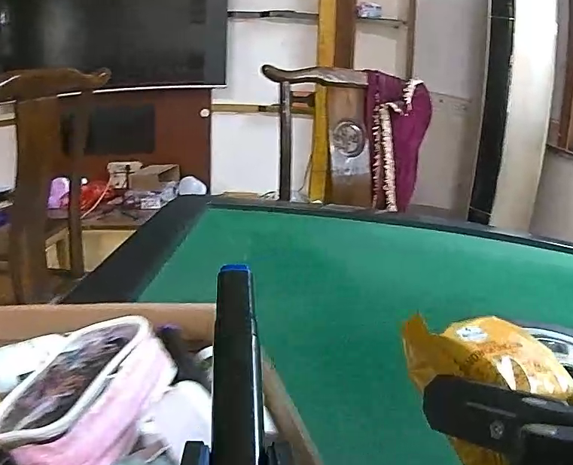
> Next: depth of pixel (x=138, y=157) minus depth of pixel (x=96, y=238).
A) 1.1 feet
B) 0.6 feet
A) 1.1 feet
> How far is pixel (x=251, y=239) from where the picture was taken?
A) 1.9 feet
B) 0.5 feet
C) 1.0 feet
A) 1.9 feet
> From the viewpoint of this shot, is pixel (x=83, y=448) under 0.3 feet away?
A) Yes
B) No
B) No
> At what distance from the camera does pixel (x=512, y=103) appear?
A) 8.8 feet
B) 5.9 feet
B) 5.9 feet
> Guess how far pixel (x=409, y=192) is from the lens.
A) 9.1 feet
B) 2.0 feet
C) 4.3 feet
D) 1.0 feet
C) 4.3 feet
> Pixel (x=204, y=218) — depth?
A) 2.2 feet
B) 1.2 feet
A) 2.2 feet
> Can you measure pixel (x=138, y=157) to pixel (x=409, y=192)?
A) 4.8 feet
B) 9.0 feet
A) 4.8 feet
